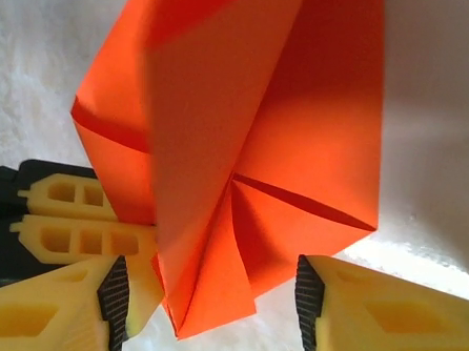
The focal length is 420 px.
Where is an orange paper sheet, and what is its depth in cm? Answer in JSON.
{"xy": [246, 187], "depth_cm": 12.6}
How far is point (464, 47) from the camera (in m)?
0.083
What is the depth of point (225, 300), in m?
0.137
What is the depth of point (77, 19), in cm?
22.1
